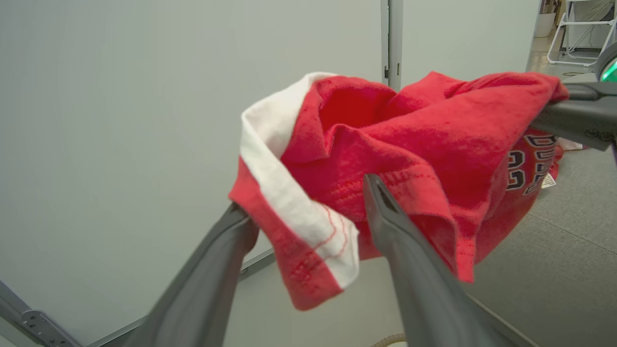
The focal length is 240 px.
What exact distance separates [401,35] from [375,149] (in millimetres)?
739

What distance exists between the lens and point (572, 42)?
92.43 inches

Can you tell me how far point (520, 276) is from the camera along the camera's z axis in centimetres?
37.2

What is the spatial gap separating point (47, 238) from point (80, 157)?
17.0cm

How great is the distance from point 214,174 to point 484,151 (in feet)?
1.73

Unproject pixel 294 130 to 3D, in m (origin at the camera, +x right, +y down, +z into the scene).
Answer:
(-0.006, -0.018, 0.098)

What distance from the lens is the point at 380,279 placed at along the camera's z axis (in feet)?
2.17

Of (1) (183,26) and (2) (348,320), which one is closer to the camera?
(1) (183,26)

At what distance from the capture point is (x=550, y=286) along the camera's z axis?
33.9cm

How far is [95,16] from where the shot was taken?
0.34 metres

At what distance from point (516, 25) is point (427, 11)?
0.64 m

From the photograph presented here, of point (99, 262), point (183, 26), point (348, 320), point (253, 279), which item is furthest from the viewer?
point (253, 279)

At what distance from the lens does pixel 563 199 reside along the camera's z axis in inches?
13.95

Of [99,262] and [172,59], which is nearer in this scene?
[172,59]

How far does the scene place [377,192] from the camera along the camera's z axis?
0.09 m

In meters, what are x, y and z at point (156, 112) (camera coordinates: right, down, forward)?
(-0.284, -0.114, 0.439)

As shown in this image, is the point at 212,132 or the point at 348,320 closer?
the point at 212,132

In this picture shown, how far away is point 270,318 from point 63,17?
0.71 metres

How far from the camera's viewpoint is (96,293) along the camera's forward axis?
49.9 cm

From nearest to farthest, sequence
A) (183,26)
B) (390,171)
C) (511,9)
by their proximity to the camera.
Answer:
(390,171), (183,26), (511,9)

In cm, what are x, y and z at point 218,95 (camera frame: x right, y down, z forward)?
(-18.4, -16.3, 48.7)

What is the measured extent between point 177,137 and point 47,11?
0.847ft

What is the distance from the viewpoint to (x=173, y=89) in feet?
1.44
